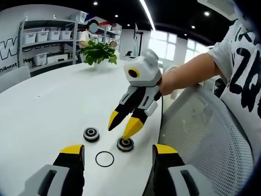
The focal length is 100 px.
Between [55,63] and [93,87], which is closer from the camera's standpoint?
[93,87]

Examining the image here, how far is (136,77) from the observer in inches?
8.24

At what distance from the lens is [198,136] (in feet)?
0.588

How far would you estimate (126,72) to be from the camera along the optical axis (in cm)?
21.5

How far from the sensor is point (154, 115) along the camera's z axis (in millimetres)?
372

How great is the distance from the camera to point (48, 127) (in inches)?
8.59

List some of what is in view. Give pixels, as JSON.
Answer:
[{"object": "back wall", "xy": [7, 48]}]

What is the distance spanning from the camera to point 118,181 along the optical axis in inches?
5.65

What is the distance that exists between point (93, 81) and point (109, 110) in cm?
32.5

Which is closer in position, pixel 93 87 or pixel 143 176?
pixel 143 176

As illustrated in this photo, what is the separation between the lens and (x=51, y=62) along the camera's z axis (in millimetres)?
1654

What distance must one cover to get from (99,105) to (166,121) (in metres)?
0.272

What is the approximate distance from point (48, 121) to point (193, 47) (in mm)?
6133

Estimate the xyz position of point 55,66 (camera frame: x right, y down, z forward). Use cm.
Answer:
(-200.2, -88.7, 194.6)

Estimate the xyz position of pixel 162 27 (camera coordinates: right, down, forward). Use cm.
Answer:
(175.8, -368.9, 390.6)

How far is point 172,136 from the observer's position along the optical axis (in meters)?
0.265

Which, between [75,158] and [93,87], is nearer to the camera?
[75,158]

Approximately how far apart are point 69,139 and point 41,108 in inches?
9.17
